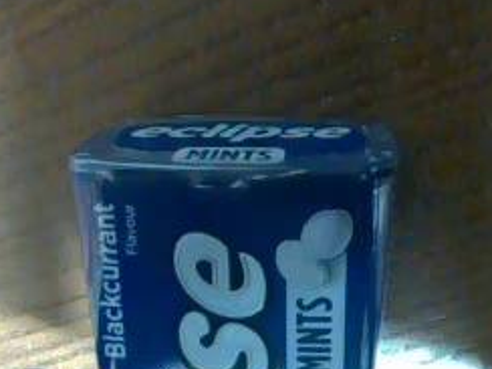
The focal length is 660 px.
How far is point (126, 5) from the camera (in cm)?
9.4
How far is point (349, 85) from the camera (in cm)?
9.2
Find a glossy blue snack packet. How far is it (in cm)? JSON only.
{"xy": [232, 206], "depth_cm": 7.4}
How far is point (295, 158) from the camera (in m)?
0.08
